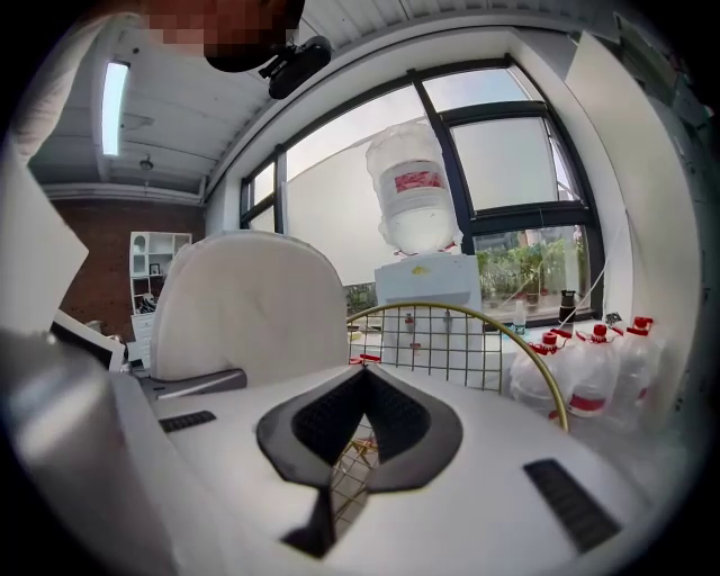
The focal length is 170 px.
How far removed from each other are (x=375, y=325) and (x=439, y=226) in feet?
3.141

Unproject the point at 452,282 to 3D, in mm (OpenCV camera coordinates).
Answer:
(226, -1, 391)

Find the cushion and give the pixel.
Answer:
(249,305)

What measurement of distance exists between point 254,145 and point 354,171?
1.476 m

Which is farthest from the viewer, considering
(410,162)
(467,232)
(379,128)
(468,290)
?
(379,128)

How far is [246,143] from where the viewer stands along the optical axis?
59.96 inches

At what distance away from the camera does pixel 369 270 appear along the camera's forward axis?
1.284 metres

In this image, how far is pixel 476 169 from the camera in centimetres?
82.5

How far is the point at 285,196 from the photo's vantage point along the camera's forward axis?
5.576 feet

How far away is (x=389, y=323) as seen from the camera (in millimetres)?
398

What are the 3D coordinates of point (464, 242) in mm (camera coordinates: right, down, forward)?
(577, -232, 859)

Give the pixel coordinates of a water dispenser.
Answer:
(416, 204)

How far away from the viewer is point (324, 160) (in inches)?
54.94

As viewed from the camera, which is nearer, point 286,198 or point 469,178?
point 469,178

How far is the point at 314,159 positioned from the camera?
1467 mm

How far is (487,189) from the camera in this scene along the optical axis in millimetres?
814

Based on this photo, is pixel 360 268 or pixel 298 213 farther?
pixel 298 213

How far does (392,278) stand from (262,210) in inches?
86.05

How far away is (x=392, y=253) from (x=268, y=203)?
169.4 cm
